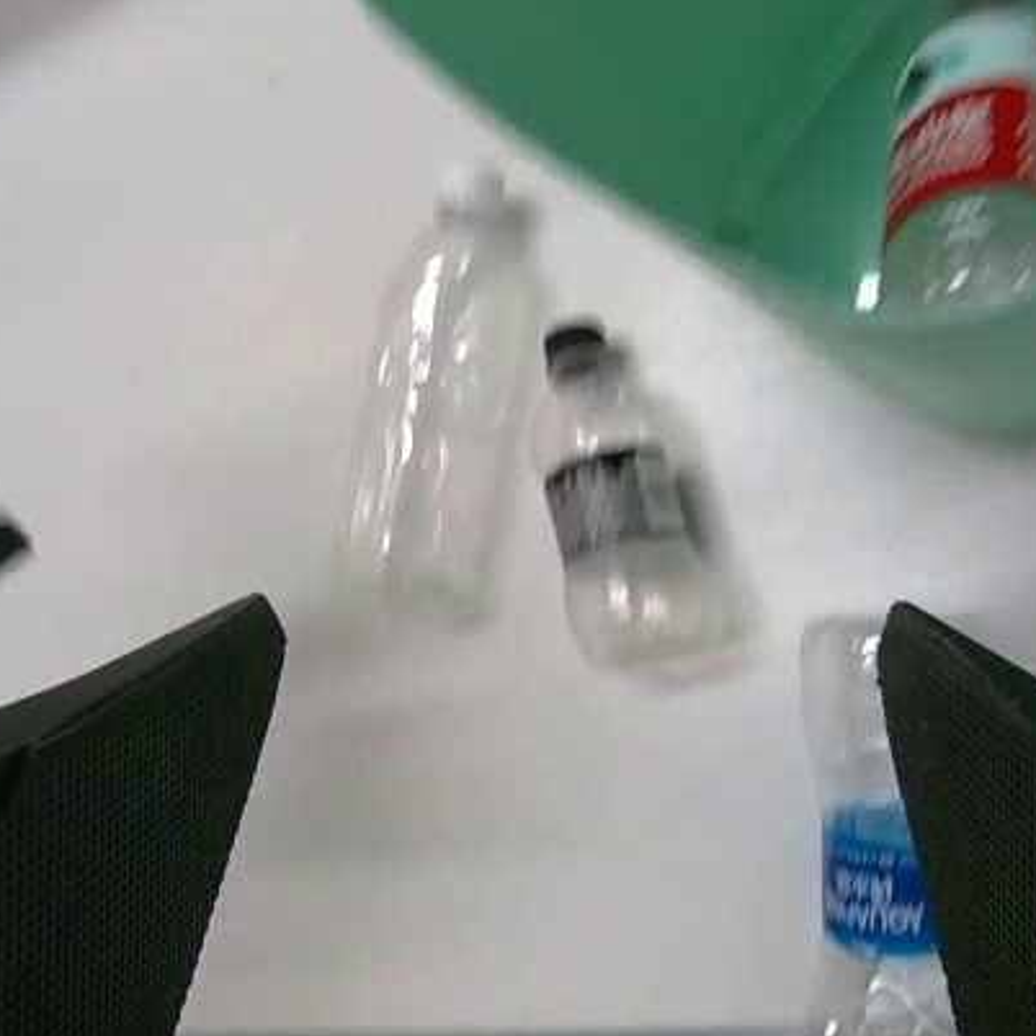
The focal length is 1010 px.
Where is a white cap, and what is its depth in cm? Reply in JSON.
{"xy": [472, 186], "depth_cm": 48.1}
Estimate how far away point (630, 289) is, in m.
0.481
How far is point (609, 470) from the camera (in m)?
0.418
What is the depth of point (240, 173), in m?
0.586
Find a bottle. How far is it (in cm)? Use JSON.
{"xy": [988, 173], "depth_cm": 29.9}
